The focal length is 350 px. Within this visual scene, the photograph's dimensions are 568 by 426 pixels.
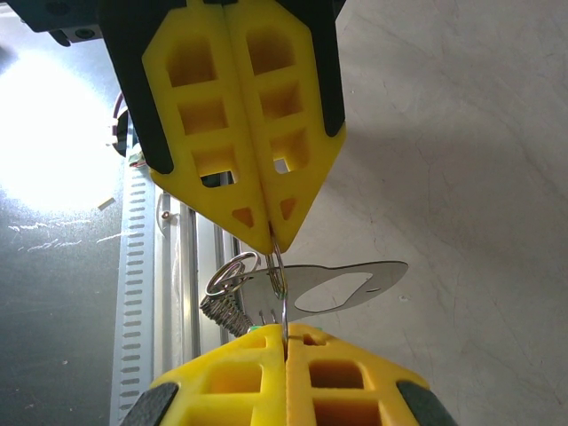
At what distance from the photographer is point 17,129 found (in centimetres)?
46.6

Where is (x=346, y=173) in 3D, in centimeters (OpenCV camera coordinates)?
(8.0, -4.9, 41.7)

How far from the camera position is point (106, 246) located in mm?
396

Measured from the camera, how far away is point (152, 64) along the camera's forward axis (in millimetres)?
78

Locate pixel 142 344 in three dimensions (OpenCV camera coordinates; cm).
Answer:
(-14.0, 13.3, 35.4)

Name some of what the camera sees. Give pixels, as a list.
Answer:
- spring (226,302)
- flat silvery tag (355,284)
- keyring (282,293)

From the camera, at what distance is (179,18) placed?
0.253 ft

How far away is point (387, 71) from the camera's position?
47.4 centimetres

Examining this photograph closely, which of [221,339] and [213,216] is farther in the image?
[221,339]

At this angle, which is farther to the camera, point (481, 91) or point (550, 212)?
point (481, 91)

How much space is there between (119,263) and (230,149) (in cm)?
35.0

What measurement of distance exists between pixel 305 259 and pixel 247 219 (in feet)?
0.957

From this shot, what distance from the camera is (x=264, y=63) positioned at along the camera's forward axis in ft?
0.298

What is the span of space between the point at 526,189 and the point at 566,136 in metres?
0.097

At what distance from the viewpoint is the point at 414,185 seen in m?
0.407

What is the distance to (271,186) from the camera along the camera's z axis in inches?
3.64

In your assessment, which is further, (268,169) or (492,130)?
(492,130)

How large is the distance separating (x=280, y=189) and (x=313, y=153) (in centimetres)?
1.3
